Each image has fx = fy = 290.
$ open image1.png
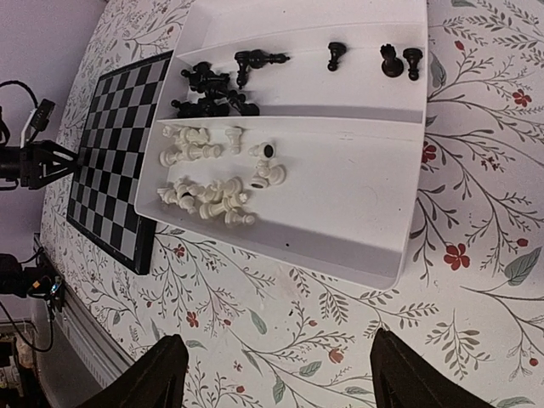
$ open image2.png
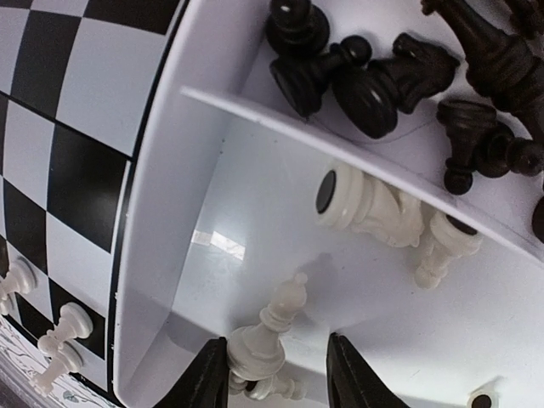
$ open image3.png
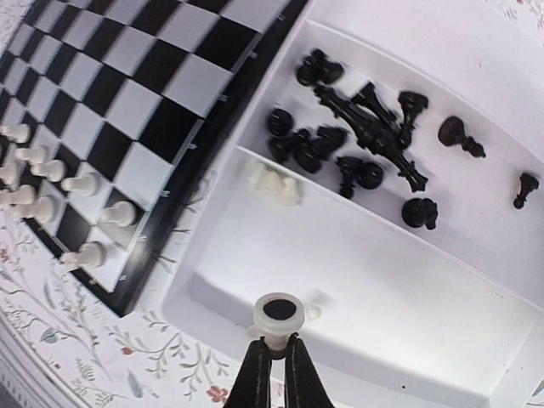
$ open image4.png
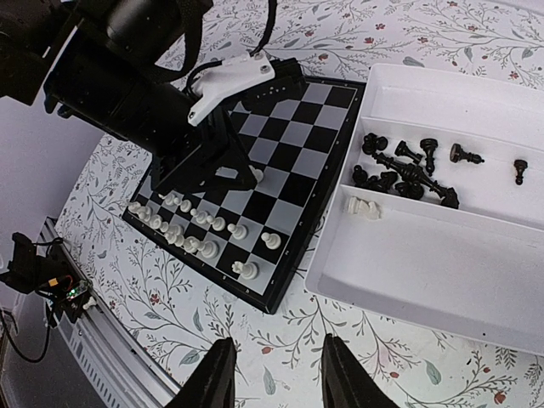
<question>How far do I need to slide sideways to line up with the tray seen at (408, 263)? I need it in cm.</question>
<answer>right 12.2</answer>
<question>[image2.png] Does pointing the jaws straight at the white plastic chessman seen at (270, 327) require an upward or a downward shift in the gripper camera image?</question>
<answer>up</answer>
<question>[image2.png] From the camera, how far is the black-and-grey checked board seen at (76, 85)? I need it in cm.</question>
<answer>6.5</answer>
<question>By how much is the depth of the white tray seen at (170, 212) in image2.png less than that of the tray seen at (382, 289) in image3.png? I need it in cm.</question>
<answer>10.0</answer>
